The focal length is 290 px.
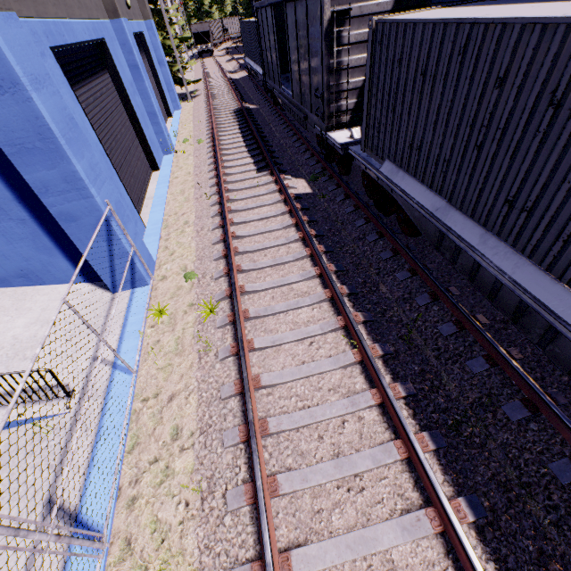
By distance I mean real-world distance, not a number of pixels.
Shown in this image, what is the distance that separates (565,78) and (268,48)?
15591mm

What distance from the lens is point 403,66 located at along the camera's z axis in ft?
17.7

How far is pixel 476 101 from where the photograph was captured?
4016mm

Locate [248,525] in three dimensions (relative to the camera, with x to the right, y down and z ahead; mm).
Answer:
(-459, 2984, 3543)

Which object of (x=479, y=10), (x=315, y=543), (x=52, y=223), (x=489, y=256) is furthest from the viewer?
(x=52, y=223)

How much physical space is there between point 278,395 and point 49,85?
654 cm

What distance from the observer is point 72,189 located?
5387 millimetres

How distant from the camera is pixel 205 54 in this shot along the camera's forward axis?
52.0 metres

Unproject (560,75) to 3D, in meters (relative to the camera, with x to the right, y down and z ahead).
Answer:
(2.90, -2.21, 3.01)

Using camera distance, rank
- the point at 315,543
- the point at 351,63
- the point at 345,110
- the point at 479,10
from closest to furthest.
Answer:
the point at 315,543
the point at 479,10
the point at 351,63
the point at 345,110

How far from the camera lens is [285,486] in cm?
372

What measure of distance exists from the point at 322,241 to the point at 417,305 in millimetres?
2947

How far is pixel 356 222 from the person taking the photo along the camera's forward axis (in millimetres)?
8039

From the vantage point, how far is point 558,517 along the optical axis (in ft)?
11.0

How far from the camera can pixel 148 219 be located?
973 centimetres

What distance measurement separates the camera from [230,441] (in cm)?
422

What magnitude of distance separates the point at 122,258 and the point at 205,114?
54.0ft

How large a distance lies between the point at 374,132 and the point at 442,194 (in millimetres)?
2861

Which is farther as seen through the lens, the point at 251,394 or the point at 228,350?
the point at 228,350

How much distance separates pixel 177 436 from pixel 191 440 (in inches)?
10.2

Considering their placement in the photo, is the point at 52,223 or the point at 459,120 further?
the point at 52,223

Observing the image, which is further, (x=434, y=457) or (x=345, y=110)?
(x=345, y=110)

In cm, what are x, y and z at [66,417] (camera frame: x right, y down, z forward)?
(-378, 227, 493)
